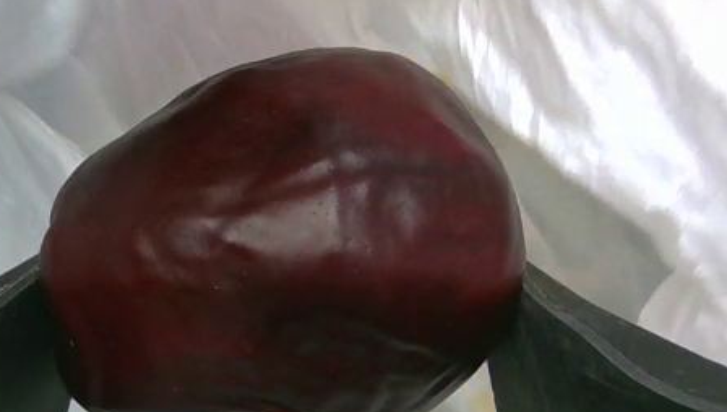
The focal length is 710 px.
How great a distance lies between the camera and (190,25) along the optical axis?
23.4 cm

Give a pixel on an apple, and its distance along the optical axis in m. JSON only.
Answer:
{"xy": [288, 224], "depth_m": 0.100}

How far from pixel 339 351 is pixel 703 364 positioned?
1.90 inches

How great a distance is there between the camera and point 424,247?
0.107 m

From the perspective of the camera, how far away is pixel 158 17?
23.4 cm

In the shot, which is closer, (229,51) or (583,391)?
(583,391)

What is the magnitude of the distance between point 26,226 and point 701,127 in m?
0.186

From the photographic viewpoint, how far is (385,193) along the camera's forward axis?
4.14 inches

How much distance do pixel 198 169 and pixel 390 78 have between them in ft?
0.118

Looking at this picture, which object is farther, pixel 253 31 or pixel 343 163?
pixel 253 31

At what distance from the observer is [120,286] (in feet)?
0.339

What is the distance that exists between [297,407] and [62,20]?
143 millimetres

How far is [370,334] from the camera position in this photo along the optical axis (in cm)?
10.7

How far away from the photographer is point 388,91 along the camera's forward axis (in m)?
0.115

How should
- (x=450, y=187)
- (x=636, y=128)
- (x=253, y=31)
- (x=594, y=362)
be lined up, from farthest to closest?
(x=253, y=31)
(x=636, y=128)
(x=450, y=187)
(x=594, y=362)

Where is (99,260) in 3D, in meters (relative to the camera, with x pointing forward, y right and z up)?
(0.104, -0.040, -0.008)

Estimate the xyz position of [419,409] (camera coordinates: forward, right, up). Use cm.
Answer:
(11.8, 0.9, -3.3)

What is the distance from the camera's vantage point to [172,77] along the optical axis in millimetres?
244
